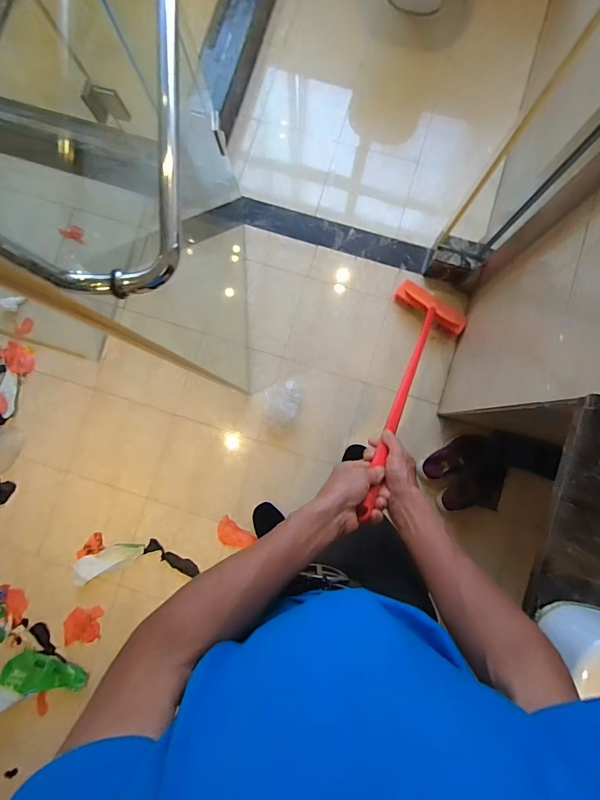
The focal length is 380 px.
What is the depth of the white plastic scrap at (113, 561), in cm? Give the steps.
Endpoints: (75, 579), (144, 545)
Real size ≈ 26.1 cm
Size in the image = √((144 - 75)² + (579 - 545)²) = 77 px
Distance = focal length × real size / size in the image = 380 × 26.1 / 77 = 128.8 cm
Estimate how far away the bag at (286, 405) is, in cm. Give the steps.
Endpoints: (285, 381), (285, 424)
Real size ≈ 14.9 cm
Size in the image = 424 - 381 = 43 px
Distance = focal length × real size / size in the image = 380 × 14.9 / 43 = 131.7 cm
